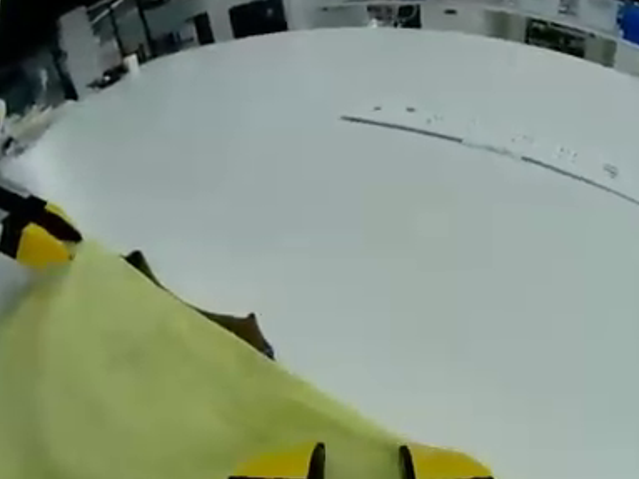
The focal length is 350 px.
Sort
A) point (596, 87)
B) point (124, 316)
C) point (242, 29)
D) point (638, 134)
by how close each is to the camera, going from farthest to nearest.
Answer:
point (242, 29) > point (596, 87) > point (638, 134) > point (124, 316)

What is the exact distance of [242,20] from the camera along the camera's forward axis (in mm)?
2272

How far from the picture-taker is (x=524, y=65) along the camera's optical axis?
463 millimetres

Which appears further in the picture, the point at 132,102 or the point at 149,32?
the point at 149,32

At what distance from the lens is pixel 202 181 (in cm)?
30.1

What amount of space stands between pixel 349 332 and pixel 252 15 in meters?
2.75

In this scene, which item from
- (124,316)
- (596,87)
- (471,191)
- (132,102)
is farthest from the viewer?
(132,102)

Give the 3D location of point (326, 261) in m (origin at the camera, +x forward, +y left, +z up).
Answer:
(0.196, -0.004, -0.012)

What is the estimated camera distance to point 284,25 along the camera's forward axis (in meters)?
2.35

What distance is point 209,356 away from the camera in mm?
152

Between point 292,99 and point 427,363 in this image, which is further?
point 292,99

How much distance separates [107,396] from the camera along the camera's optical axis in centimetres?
14.6

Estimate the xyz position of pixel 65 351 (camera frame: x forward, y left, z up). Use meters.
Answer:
(0.174, 0.164, -0.062)

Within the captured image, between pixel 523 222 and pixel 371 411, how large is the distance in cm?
14.7

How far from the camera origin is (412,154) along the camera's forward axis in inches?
10.66

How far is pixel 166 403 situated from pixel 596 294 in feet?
0.73

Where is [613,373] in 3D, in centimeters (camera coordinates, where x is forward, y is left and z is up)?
(11.0, -13.2, -5.6)

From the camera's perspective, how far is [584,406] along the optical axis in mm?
104

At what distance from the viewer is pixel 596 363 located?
117mm

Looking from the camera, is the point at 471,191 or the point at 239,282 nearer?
the point at 239,282

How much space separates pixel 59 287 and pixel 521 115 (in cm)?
44.9

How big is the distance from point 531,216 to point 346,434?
17.3 centimetres

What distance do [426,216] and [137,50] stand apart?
6.79m
